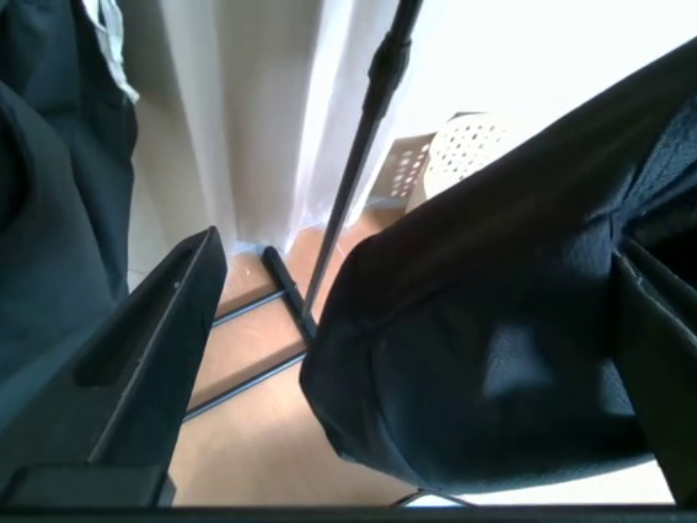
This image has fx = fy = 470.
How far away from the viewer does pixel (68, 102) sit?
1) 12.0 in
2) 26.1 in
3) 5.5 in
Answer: 1
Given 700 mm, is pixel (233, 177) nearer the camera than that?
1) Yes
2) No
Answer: 2
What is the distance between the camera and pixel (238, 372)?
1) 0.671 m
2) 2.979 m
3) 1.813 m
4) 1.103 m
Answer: 4
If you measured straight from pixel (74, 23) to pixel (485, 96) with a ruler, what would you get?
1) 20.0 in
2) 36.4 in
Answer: 2
